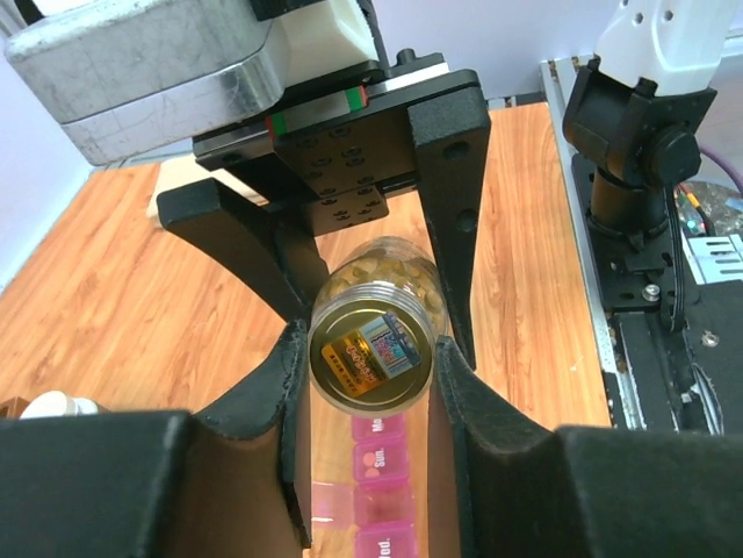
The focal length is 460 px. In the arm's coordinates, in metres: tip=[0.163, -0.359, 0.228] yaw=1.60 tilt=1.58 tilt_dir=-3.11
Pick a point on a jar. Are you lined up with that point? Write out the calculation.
Jar: at (380, 316)
Where the gripper would land if it went straight down: (376, 339)
Offset right in the picture ≈ 0.006 m
Offset up in the picture ≈ -0.003 m
Picture right, in the arm's axes = (cos(yaw), sin(yaw)) = (cos(1.60), sin(1.60)) = (-0.029, 1.000)
Picture up, in the arm's axes = (-sin(yaw), cos(yaw)) = (-1.000, -0.029)
Move = offset right · picture right + offset up · picture up = 0.006 · (-0.029, 1.000) + (-0.003) · (-1.000, -0.029) = (0.003, 0.006) m
New position = tip + move = (0.163, -0.359) + (0.003, 0.006) = (0.166, -0.353) m
Distance to move = √(0.003² + 0.006²) = 0.007 m
Lined up (within 0.02 m)? 0.007 < 0.02, so yes
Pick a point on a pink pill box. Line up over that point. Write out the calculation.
Pink pill box: at (380, 459)
Where the gripper would land if it went straight down: (376, 339)
Offset right in the picture ≈ -0.051 m
Offset up in the picture ≈ 0.029 m, ignoring height (the point only appears below the landing spot because of the viewpoint)
Picture right, in the arm's axes = (cos(yaw), sin(yaw)) = (cos(1.60), sin(1.60)) = (-0.029, 1.000)
Picture up, in the arm's axes = (-sin(yaw), cos(yaw)) = (-1.000, -0.029)
Move = offset right · picture right + offset up · picture up = -0.051 · (-0.029, 1.000) + 0.029 · (-1.000, -0.029) = (-0.028, -0.052) m
New position = tip + move = (0.163, -0.359) + (-0.028, -0.052) = (0.135, -0.411) m
Distance to move = √((-0.028)² + (-0.052)²) = 0.059 m
Lined up before moving (within 0.02 m)? 0.059 ≥ 0.02, so no
